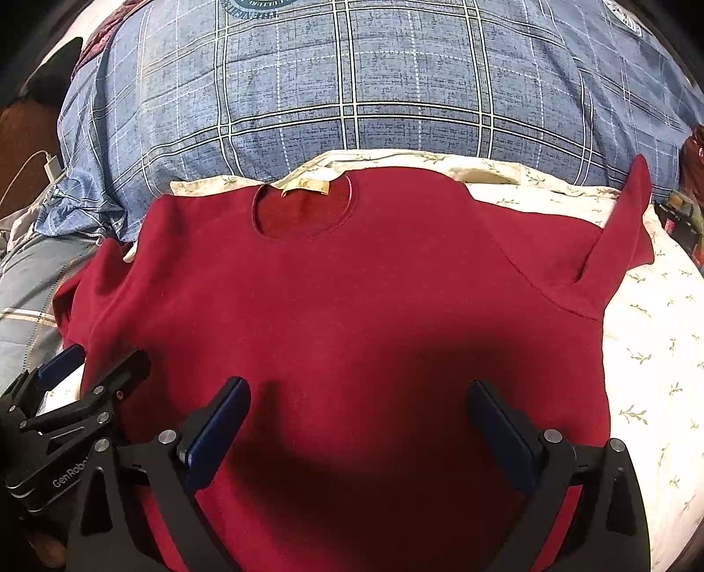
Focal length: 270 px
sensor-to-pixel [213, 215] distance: 9.0 in.
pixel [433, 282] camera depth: 6.2 in.
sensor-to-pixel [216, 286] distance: 6.8 in.
